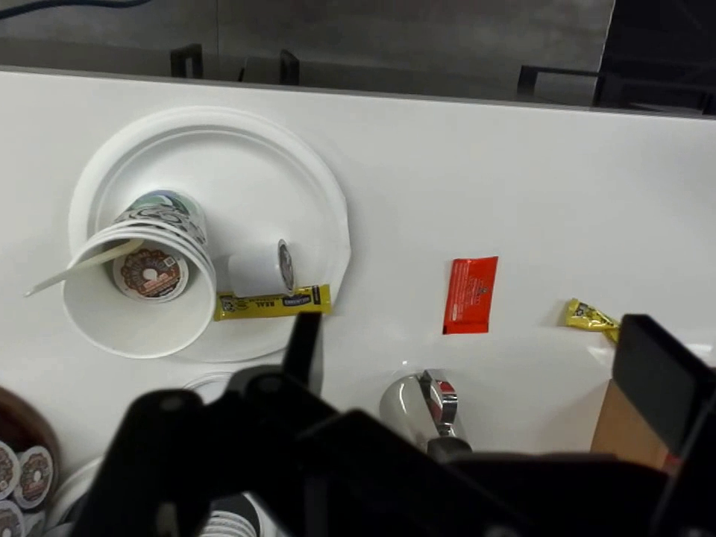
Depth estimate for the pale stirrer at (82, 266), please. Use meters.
0.332 m

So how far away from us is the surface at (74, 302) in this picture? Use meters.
0.346 m

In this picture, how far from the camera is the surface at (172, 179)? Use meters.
0.450 m

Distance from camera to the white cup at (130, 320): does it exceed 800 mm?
No

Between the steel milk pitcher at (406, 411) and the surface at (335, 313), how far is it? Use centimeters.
11.6 cm

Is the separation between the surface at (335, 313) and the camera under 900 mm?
Yes

